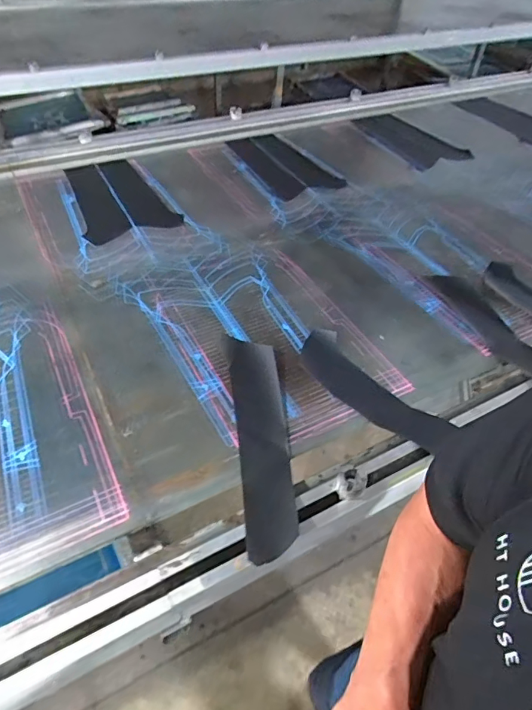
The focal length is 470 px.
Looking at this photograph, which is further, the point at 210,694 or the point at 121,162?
the point at 121,162

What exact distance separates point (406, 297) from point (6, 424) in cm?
74.5

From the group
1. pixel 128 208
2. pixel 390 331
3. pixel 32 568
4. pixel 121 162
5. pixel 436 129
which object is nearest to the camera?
pixel 32 568

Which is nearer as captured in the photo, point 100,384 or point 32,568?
point 32,568

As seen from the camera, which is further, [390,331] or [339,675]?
[390,331]

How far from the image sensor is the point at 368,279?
98.4cm

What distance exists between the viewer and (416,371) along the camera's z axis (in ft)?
2.599

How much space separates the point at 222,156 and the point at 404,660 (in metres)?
1.262

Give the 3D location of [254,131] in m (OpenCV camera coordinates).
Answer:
(-0.035, -0.680, 1.425)

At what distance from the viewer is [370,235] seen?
1062 millimetres

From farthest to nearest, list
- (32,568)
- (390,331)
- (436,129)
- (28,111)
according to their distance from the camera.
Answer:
(28,111) > (436,129) > (390,331) > (32,568)

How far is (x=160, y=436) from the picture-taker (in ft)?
2.298

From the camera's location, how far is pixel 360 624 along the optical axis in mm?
1152

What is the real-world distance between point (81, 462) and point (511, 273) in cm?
89.8

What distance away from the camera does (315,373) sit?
78.2 centimetres

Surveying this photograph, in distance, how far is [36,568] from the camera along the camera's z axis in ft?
1.842

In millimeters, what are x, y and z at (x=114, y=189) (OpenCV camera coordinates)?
(-388, -424, 1199)

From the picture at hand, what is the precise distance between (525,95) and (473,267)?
966 millimetres

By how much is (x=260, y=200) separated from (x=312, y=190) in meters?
0.147

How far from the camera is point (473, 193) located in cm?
118.3

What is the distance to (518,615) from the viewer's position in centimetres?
22.8

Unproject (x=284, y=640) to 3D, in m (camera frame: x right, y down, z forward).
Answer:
(0.044, 0.689, 1.129)

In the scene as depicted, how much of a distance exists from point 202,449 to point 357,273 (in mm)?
516
